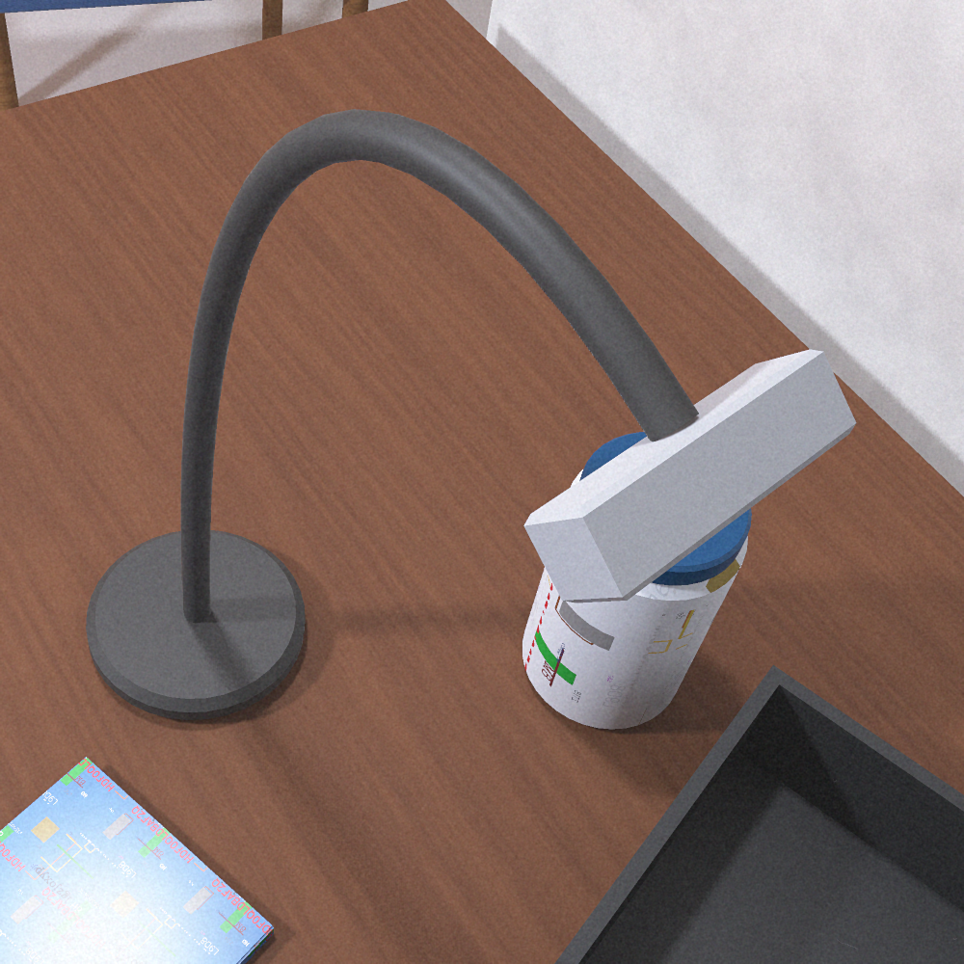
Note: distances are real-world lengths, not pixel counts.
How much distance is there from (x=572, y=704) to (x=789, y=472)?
0.385 meters

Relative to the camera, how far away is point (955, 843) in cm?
65.7

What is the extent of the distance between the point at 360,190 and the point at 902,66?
37.2 cm

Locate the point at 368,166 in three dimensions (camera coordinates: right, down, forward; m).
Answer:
(-0.082, -0.228, 0.979)

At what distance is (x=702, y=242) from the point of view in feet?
3.562

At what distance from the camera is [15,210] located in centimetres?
90.1

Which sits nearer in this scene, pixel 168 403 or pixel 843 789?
pixel 843 789

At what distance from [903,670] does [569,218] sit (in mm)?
400

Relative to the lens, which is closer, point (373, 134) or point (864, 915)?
point (373, 134)

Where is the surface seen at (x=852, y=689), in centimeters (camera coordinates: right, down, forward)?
(20.8, 11.7, 76.1)

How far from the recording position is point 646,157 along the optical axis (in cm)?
110.1

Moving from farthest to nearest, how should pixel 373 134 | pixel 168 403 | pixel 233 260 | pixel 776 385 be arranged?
pixel 168 403
pixel 233 260
pixel 373 134
pixel 776 385

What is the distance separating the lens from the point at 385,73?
1.049 metres

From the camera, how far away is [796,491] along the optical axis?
846 millimetres

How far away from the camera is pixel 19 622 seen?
2.344ft

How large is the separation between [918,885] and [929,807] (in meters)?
0.063

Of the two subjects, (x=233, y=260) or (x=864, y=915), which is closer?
(x=233, y=260)

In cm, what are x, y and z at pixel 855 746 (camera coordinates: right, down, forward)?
(18.2, 12.9, 66.0)

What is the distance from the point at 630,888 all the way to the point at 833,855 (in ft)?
0.506

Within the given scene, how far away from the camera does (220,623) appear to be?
2.330 ft

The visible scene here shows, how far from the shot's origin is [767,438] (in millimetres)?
340

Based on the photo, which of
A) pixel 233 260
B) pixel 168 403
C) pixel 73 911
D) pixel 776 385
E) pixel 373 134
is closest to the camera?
pixel 776 385

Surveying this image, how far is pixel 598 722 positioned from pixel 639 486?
41.5 cm
